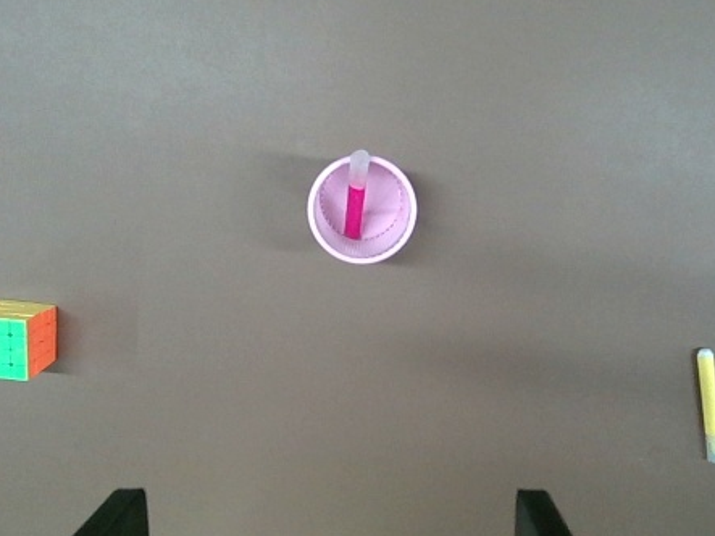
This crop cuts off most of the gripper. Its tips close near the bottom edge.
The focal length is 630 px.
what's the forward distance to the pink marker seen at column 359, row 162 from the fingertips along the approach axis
34.6 centimetres
